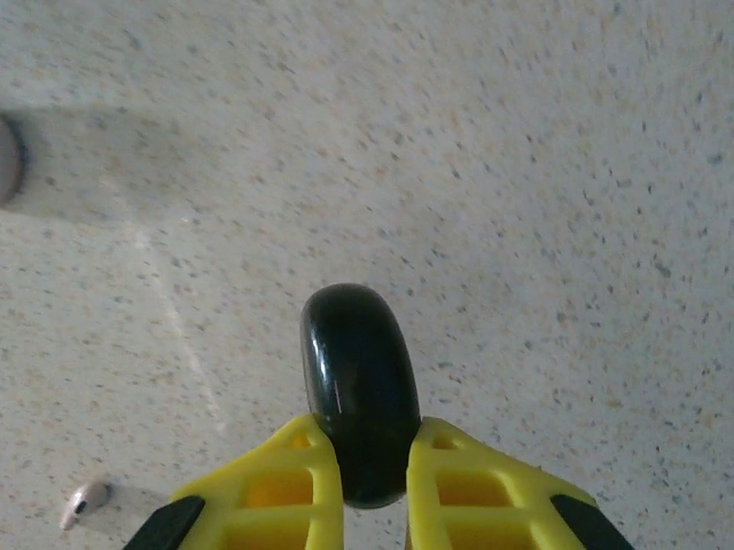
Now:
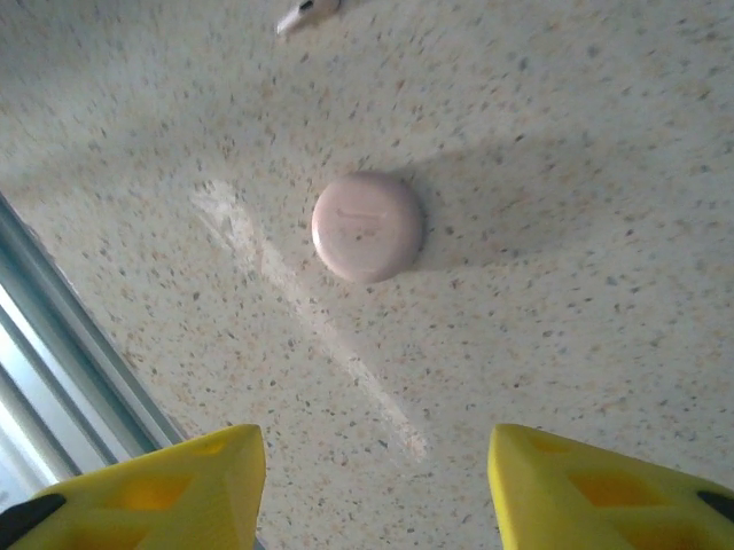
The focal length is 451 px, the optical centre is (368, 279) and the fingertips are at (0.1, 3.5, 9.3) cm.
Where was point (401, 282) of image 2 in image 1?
[1, 219]
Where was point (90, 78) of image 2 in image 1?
out of view
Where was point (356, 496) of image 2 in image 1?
out of view
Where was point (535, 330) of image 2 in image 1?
[109, 293]
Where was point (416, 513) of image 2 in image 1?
out of view
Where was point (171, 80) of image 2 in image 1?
out of view
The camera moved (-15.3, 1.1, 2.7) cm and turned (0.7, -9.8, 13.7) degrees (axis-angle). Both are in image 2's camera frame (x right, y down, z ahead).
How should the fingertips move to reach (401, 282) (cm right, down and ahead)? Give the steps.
In image 1: (1, 219)
Lens distortion: small
With the camera's turn undone = (1, 219) rotated by (-0.7, 9.8, -13.7) degrees = (112, 301)
Disparity in x = 112 − 401 = -289 px
Pixels from centre = 112 − 368 = -256 px
Depth = (focal length × move right − pixels from centre × move ahead) / disparity = (451 × (-15.3) − (-256) × 2.7) / (-289) = (-6900.3 − (-691.2)) / (-289) = -6209.1 / (-289) = 21.5 cm
Right of the camera = (x − centre x) × depth / focal length = (401 − 368) × 21.5 / 451 = 1.6 cm
Down from the camera = (y − centre y) × depth / focal length = (282 − 279) × 21.5 / 451 = 0.1 cm
Offset = (right, down, depth) − fingertips = (1.6, 0.1, 21.5) − (0.1, 3.5, 9.3) = (1.5, -3.4, 12.2) cm
Between the fingers? no
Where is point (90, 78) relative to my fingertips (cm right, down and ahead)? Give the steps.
In image 1: out of view, so can't triangulate
Estimated depth ≈ 23.7 cm
Right of the camera ≈ -14.9 cm
Down from the camera ≈ -10.7 cm
Offset = (right, down, depth) − fingertips = (-14.9, -10.7, 23.7) − (0.1, 3.5, 9.3) = (-15.0, -14.2, 14.4) cm
Between the fingers? no
